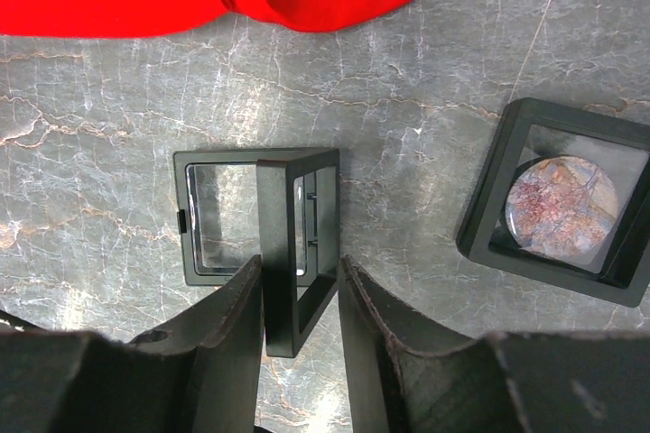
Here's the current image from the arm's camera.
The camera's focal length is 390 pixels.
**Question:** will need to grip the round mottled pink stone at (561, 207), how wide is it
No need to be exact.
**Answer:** Best guess: 4 centimetres.

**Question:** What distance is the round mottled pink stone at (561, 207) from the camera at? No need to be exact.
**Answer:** The camera is 16 centimetres from the round mottled pink stone at (561, 207).

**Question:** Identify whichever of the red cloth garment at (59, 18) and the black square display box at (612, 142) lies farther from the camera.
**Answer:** That would be the red cloth garment.

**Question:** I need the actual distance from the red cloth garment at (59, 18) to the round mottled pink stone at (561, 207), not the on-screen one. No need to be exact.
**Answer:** Best guess: 26 centimetres.

